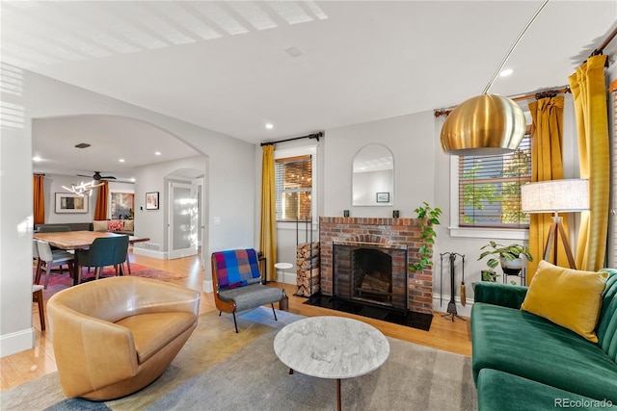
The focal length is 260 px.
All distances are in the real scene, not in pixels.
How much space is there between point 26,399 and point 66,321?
0.74m

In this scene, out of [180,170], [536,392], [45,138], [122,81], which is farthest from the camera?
[180,170]

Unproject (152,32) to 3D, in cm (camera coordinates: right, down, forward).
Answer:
(-114, -127, 188)

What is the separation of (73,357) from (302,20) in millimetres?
2662

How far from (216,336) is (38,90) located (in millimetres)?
2953

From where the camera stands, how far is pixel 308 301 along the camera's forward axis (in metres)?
3.68

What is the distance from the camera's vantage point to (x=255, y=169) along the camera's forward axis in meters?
5.04

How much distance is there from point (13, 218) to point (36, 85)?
1278 mm

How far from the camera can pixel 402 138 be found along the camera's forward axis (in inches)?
138

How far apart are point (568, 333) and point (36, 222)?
40.0 feet

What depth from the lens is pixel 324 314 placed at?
10.7 feet

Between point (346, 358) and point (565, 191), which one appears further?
point (565, 191)

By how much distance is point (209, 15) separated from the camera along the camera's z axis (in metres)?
1.73

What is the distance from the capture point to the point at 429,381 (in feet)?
6.40

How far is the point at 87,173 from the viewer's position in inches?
342

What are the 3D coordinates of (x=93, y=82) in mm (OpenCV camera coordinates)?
(-2186, -1252, 2605)

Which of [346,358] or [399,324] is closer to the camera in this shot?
[346,358]

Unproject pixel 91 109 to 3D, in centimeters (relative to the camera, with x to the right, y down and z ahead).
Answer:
(-237, -105, 280)

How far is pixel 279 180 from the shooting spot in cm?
479

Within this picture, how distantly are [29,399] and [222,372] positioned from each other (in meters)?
1.25

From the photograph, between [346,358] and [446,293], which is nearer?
[346,358]

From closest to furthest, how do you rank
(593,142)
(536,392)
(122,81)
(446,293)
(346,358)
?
(536,392) < (346,358) < (593,142) < (122,81) < (446,293)

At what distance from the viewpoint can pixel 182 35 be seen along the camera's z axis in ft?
6.26
